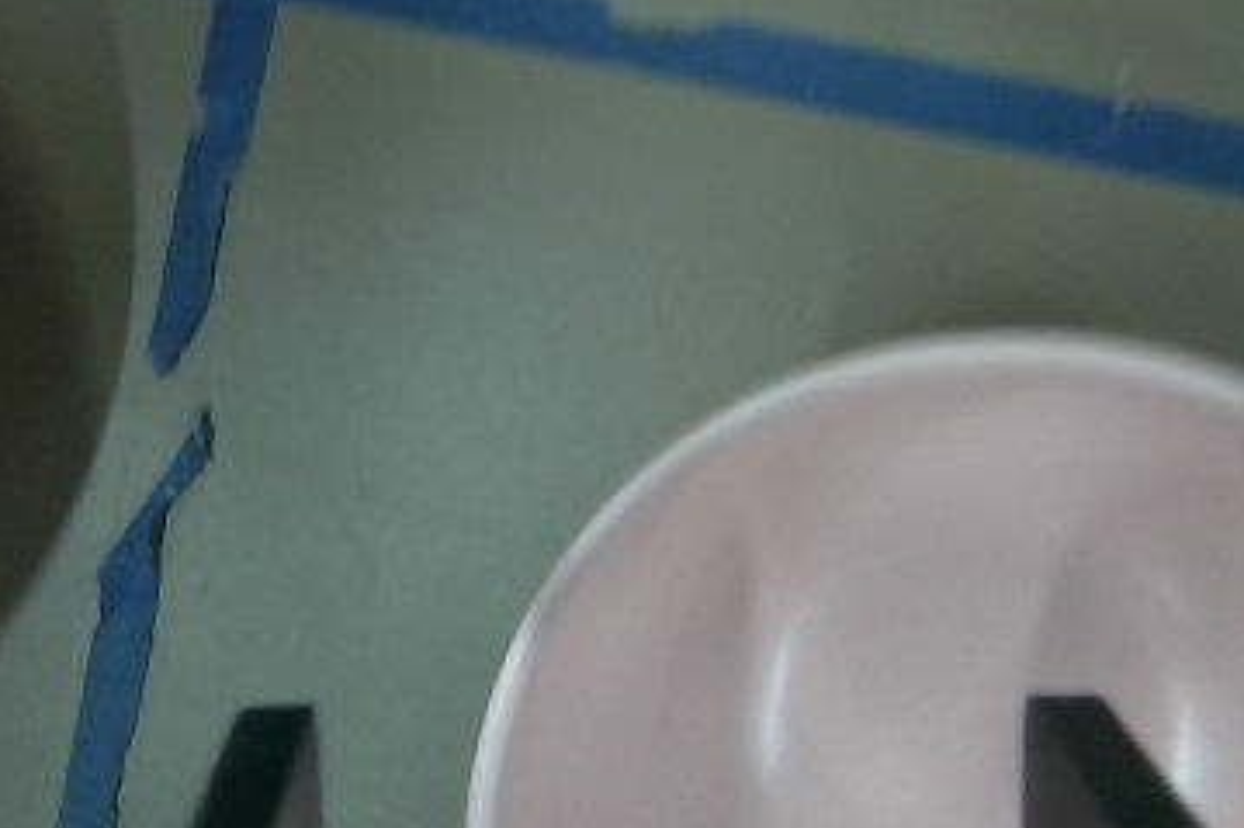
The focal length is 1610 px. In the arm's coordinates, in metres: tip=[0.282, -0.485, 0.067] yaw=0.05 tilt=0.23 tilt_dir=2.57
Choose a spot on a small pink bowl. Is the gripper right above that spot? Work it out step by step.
Small pink bowl: pixel (743, 781)
Where the gripper would land: (723, 627)
Offset right in the picture: about 0.002 m
Offset up in the picture: about -0.023 m
Picture right, in the arm's axes = (cos(yaw), sin(yaw)) = (cos(0.05), sin(0.05)) = (0.999, 0.050)
Picture up, in the arm's axes = (-sin(yaw), cos(yaw)) = (-0.050, 0.999)
Move = offset right * picture right + offset up * picture up = 0.002 * (0.999, 0.050) + (-0.023) * (-0.050, 0.999) = (0.003, -0.023) m
Goal = tip + move = (0.282, -0.485) + (0.003, -0.023) = (0.285, -0.508) m
Distance to move = sqrt(0.003^2 + (-0.023)^2) = 0.023 m
Lined up (within 0.02 m)? 0.023 >= 0.02, so no
